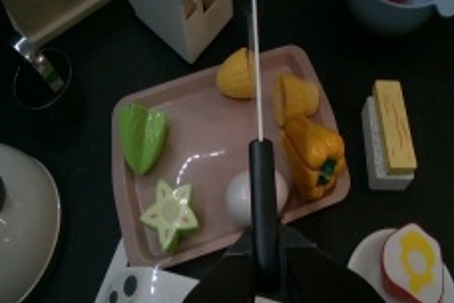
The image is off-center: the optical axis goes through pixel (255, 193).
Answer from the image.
Q: Using the camera axes x right, y forward, z up, what are the x, y, z coordinates of the green pepper in cm?
A: -9.6, 26.5, 3.7
